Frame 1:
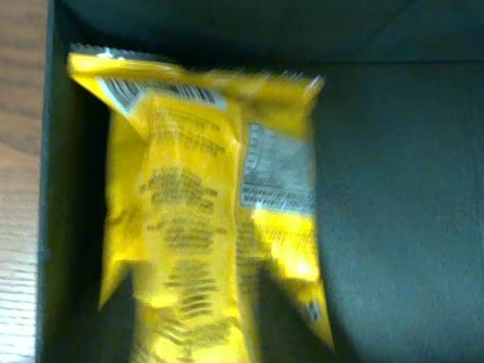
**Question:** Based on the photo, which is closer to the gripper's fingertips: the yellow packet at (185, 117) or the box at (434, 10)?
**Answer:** The yellow packet.

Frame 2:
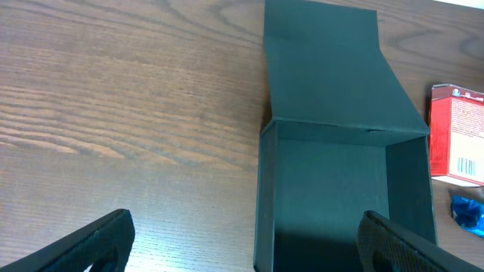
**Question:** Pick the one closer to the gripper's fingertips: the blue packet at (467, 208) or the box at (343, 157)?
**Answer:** The box.

